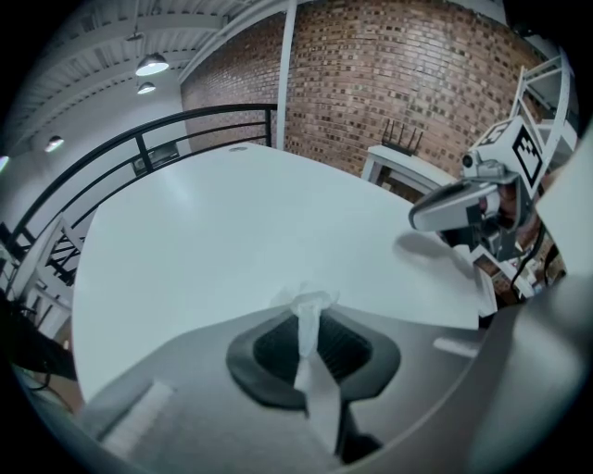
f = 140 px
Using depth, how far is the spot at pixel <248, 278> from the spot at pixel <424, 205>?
approximately 0.204m

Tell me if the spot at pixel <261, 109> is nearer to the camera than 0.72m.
nope

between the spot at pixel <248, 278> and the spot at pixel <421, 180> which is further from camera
the spot at pixel <421, 180>

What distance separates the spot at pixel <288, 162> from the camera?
approximately 0.348m

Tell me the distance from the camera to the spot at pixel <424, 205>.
approximately 0.123m

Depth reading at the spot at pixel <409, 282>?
approximately 0.138m

